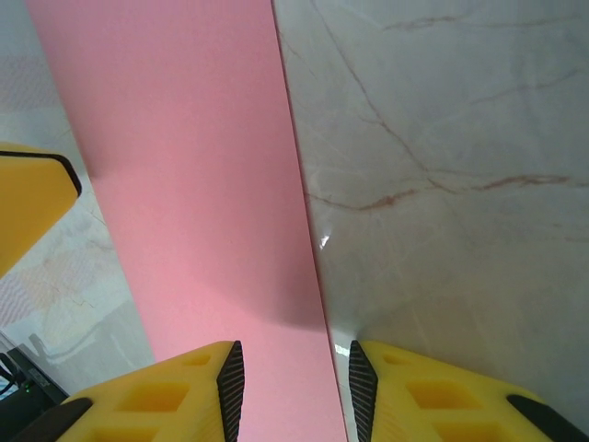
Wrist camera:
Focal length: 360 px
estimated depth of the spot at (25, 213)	4.0 inches
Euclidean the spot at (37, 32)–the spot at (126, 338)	5.8 inches
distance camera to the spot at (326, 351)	3.9 inches
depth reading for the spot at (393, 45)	2.4 inches
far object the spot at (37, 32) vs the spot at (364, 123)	the spot at (37, 32)
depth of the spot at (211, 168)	3.9 inches
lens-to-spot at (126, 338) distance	7.7 inches
